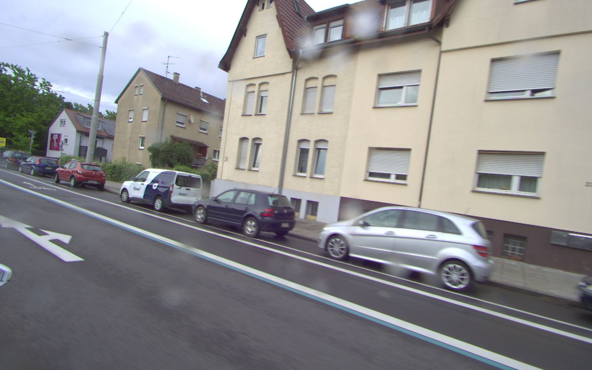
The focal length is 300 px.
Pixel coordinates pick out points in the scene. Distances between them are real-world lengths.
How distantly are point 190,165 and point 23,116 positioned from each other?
4288cm

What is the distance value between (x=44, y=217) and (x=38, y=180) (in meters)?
16.4

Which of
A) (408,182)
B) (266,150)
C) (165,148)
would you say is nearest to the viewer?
(408,182)

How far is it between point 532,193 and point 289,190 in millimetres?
10304

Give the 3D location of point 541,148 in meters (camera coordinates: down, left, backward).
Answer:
(-1.41, -8.00, -9.94)

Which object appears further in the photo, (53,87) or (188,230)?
(53,87)

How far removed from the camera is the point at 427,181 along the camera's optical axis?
11961mm

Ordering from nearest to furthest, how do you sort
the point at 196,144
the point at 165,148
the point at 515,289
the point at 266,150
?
the point at 515,289 < the point at 266,150 < the point at 165,148 < the point at 196,144

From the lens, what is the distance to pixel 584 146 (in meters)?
9.35

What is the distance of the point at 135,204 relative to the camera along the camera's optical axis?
46.8 feet

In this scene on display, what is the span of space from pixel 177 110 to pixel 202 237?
25491mm

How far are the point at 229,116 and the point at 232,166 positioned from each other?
10.2ft

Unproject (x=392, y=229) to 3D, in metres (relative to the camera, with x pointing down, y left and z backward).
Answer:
(0.82, -2.25, -7.20)

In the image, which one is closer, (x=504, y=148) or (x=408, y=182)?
(x=504, y=148)

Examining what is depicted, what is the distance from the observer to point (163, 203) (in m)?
12.6

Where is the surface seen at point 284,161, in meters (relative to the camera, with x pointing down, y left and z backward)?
(-1.66, 0.73, -16.62)

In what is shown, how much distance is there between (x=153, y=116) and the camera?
29611 millimetres

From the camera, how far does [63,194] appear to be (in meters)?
14.4

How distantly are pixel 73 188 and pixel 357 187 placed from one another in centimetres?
1642

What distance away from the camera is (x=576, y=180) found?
942cm

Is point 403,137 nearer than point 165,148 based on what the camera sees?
Yes

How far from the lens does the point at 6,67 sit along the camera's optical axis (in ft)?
159

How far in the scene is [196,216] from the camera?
435 inches
